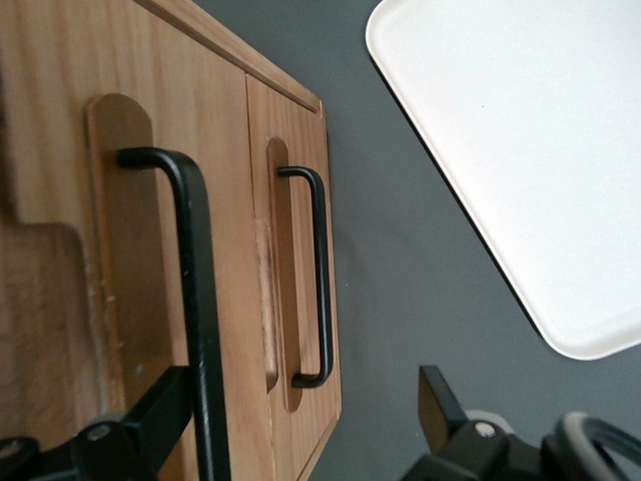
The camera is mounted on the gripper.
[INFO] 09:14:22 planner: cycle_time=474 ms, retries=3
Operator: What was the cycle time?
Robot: 474 ms
Operator: From this vantage point, how far off is the black handle at <196, 300>? Answer in cm.
Robot: 13.5 cm.
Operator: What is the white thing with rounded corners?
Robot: It looks like a white tray or panel with a thin dark edge.
Operator: The surface at <495, 194> or the surface at <177, 277>, farther from camera?
Robot: The surface at <495, 194>.
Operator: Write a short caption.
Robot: A robot's gripper near a wooden cabinet with black handles.
Operator: please estimate depth for the surface at <624, 89>
Answer in cm.
Robot: 32.2 cm.
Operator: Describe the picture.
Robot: A close view shows wooden cabinet fronts with black handles beside a grey surface, a white rounded panel and black gripper parts at the bottom edge.
Operator: How far from the camera would you say the surface at <193, 308> is? Answer in cm.
Robot: 13.5 cm.
